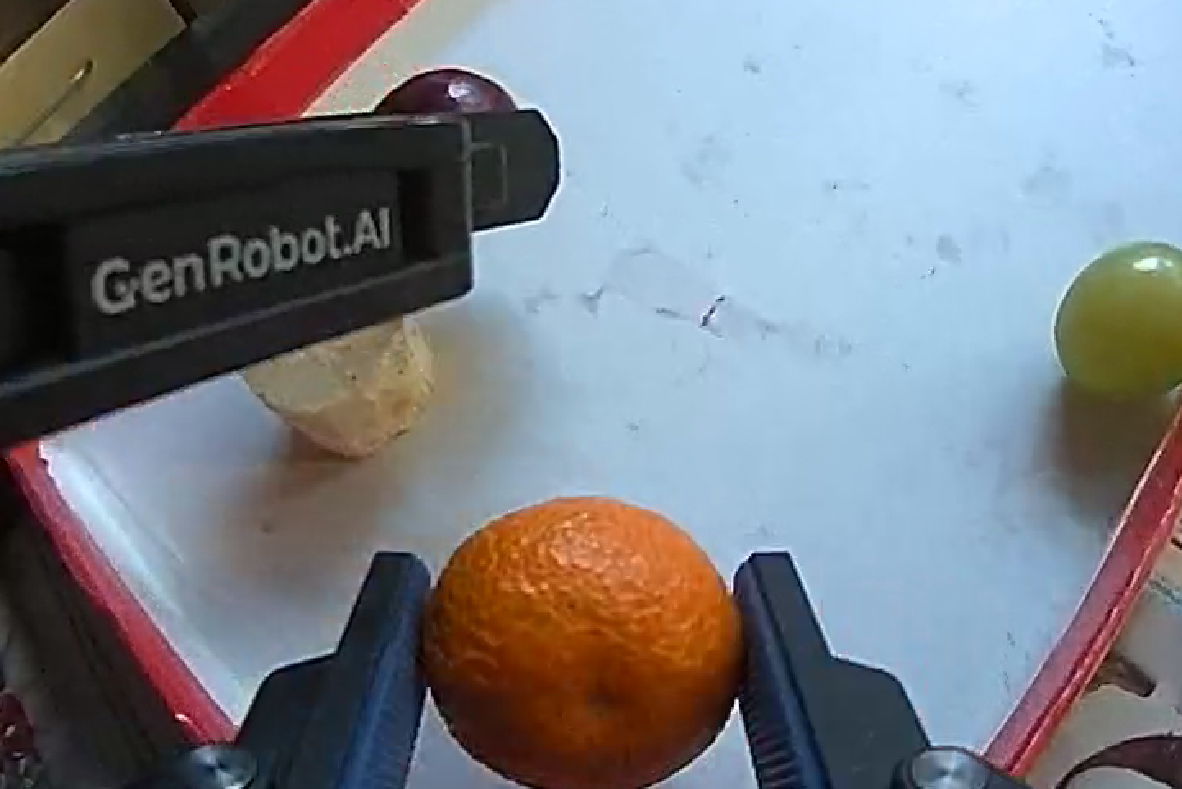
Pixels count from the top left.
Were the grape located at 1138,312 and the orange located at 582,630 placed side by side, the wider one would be the orange.
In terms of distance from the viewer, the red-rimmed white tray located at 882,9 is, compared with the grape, farther.
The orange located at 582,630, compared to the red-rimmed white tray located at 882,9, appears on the left side in the image.
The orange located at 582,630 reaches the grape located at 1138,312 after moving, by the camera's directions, 80mm right, 34mm up and 27mm forward.
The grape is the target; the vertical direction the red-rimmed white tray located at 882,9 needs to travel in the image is down.
